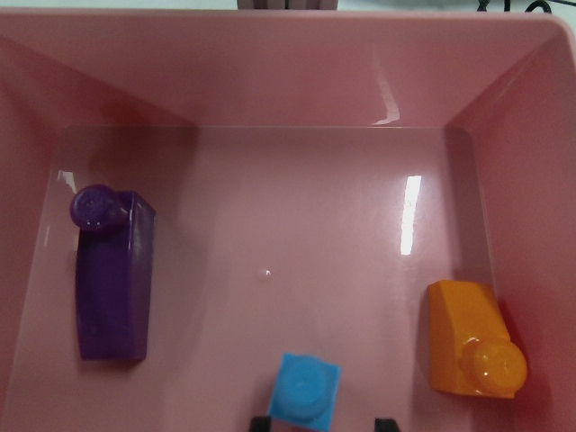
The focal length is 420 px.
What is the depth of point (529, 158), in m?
0.24
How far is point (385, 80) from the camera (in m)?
0.26
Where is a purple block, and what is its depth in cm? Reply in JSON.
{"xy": [114, 220], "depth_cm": 23.0}
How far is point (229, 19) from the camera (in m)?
0.22
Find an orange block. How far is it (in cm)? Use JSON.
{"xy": [474, 359], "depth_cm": 20.6}
